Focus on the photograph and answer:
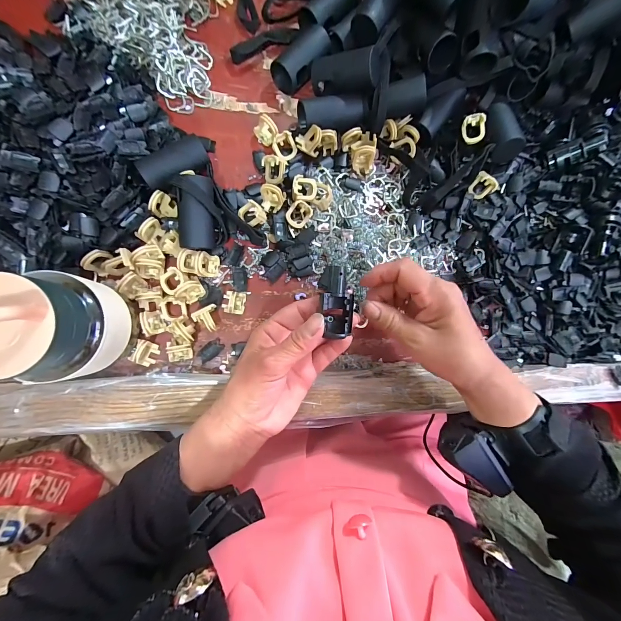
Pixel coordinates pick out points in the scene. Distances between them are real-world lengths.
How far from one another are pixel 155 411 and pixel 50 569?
0.111 meters

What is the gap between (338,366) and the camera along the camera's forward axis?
0.987 feet

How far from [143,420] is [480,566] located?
259mm

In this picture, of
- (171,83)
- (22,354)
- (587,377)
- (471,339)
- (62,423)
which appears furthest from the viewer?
(587,377)

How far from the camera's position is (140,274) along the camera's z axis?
0.275 metres

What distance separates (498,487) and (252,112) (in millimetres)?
415

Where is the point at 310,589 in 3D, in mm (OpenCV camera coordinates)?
(0, 135, 144)

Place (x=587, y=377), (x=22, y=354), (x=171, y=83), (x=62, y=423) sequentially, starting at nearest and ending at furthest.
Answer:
(x=22, y=354), (x=62, y=423), (x=171, y=83), (x=587, y=377)

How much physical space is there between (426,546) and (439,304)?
14.6 centimetres

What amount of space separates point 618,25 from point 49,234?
54.1cm

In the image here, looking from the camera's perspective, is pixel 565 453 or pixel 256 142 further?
pixel 256 142

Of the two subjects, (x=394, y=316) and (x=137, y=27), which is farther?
(x=137, y=27)

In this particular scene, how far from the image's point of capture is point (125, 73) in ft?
0.897

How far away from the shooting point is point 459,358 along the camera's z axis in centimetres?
21.6

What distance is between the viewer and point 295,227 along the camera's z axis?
300 millimetres

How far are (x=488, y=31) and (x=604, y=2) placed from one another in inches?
4.03

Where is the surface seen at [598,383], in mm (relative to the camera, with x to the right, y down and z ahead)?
(318, 81, 329)

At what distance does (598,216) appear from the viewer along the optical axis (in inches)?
12.58

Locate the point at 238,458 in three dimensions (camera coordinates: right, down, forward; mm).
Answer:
(-54, 111, 224)

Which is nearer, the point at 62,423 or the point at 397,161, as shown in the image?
the point at 62,423

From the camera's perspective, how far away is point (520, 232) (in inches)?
12.61

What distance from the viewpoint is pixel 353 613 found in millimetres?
139

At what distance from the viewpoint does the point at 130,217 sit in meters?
0.261
